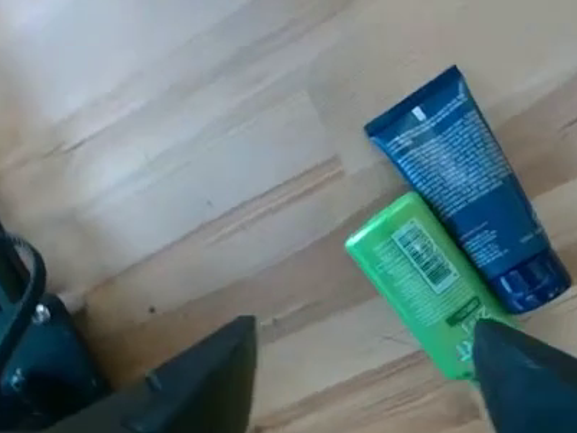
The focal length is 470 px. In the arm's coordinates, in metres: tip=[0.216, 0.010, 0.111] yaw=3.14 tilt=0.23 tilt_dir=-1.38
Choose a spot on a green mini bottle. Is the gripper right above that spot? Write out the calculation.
Green mini bottle: at (402, 249)
Where the gripper would land: (354, 276)
Offset right in the picture ≈ 0.018 m
Offset up in the picture ≈ 0.015 m
Picture right, in the arm's axes = (cos(yaw), sin(yaw)) = (cos(3.14), sin(3.14)) = (-1.000, 0.002)
Picture up, in the arm's axes = (-sin(yaw), cos(yaw)) = (-0.002, -1.000)
Move = offset right × picture right + offset up × picture up = 0.018 × (-1.000, 0.002) + 0.015 × (-0.002, -1.000) = (-0.018, -0.015) m
New position = tip + move = (0.216, 0.010) + (-0.018, -0.015) = (0.198, -0.005) m
Length of the move = √((-0.018)² + (-0.015)²) = 0.023 m
Lined up (within 0.02 m)? 0.023 ≥ 0.02, so no
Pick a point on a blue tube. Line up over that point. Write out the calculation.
Blue tube: at (430, 134)
Where the gripper would land: (354, 276)
Offset right in the picture ≈ 0.030 m
Offset up in the picture ≈ 0.061 m
Picture right, in the arm's axes = (cos(yaw), sin(yaw)) = (cos(3.14), sin(3.14)) = (-1.000, 0.002)
Picture up, in the arm's axes = (-sin(yaw), cos(yaw)) = (-0.002, -1.000)
Move = offset right × picture right + offset up × picture up = 0.030 × (-1.000, 0.002) + 0.061 × (-0.002, -1.000) = (-0.030, -0.061) m
New position = tip + move = (0.216, 0.010) + (-0.030, -0.061) = (0.186, -0.051) m
Length of the move = √((-0.030)² + (-0.061)²) = 0.068 m
Lined up before the move (within 0.02 m)? 0.068 ≥ 0.02, so no
